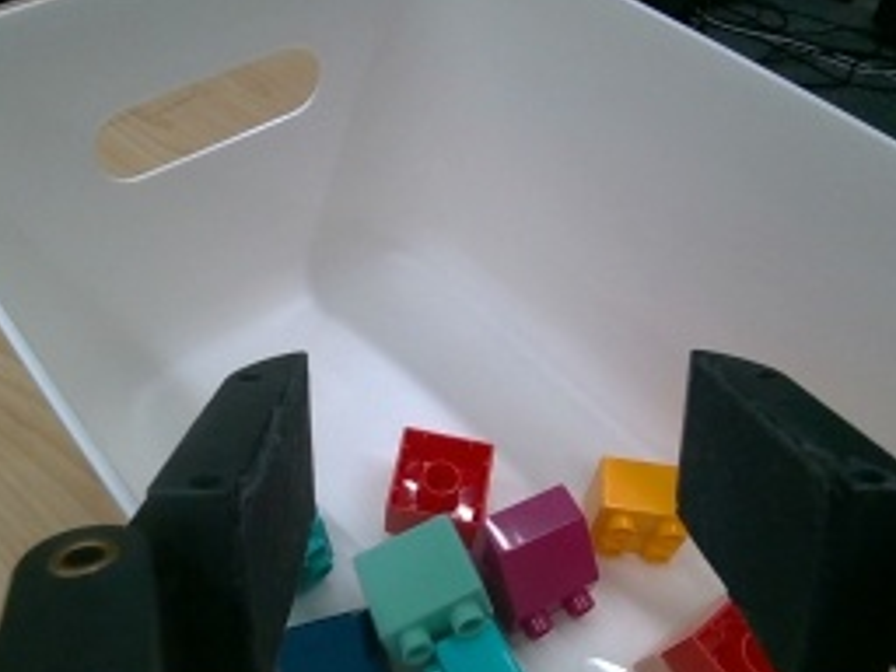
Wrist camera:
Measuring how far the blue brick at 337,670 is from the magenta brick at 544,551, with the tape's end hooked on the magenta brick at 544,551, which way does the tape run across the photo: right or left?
left
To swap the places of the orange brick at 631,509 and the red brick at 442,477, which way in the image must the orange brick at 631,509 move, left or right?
left
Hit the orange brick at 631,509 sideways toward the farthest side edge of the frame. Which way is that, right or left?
left
